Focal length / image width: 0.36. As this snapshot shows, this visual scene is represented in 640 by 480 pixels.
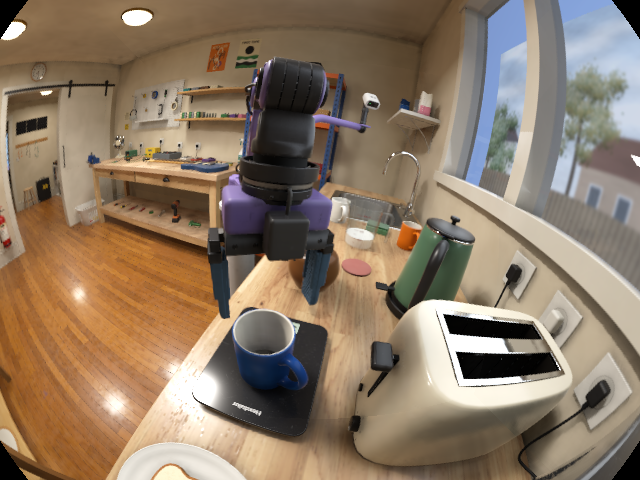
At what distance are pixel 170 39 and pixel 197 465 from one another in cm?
346.5

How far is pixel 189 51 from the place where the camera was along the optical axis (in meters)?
1.77

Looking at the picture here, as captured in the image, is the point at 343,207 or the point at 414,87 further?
the point at 414,87

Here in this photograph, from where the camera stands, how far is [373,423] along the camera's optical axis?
0.19 m

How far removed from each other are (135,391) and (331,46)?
3.07 m

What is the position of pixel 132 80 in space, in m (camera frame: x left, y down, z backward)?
(2.810, -2.390, -1.967)

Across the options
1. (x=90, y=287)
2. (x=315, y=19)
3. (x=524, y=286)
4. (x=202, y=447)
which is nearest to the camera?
(x=202, y=447)

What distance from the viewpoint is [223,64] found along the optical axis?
183.2 centimetres

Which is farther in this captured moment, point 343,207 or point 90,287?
point 90,287

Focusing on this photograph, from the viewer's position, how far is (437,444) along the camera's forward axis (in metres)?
0.14

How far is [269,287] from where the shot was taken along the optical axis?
511mm

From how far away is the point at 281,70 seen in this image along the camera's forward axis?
0.13 m

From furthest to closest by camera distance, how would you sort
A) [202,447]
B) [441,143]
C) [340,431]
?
[441,143] > [340,431] > [202,447]

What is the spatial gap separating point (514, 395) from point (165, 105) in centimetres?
345.7

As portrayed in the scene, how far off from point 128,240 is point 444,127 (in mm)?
3181

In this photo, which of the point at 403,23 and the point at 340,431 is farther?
the point at 403,23

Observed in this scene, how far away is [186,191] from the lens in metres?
2.55

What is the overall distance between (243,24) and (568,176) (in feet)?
14.30

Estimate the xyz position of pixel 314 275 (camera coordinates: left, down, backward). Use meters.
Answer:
(0.006, 0.039, -0.247)

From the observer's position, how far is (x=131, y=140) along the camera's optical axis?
237.0 cm

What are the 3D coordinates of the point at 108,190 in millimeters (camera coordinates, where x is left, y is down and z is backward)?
(3504, -820, -2553)

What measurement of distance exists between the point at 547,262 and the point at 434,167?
0.93 m

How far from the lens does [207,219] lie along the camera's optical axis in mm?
2337
